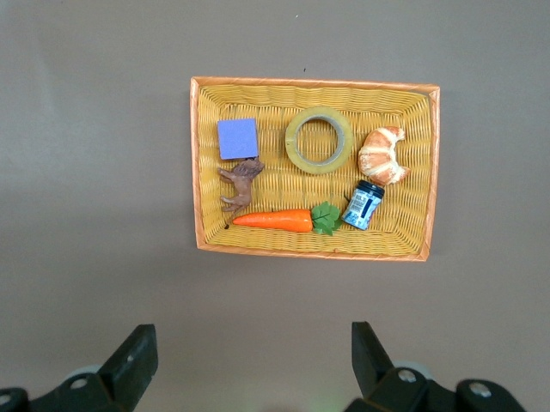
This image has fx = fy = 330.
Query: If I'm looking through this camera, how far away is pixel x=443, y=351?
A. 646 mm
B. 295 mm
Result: A
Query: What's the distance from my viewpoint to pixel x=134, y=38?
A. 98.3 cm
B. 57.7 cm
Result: B
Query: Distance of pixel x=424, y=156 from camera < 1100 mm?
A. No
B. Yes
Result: B
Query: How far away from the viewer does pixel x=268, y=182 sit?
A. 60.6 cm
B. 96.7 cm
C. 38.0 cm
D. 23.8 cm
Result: A
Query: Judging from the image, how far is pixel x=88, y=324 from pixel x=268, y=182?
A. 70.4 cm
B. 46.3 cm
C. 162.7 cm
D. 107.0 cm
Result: B
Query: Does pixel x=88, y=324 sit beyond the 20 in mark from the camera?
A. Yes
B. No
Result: A
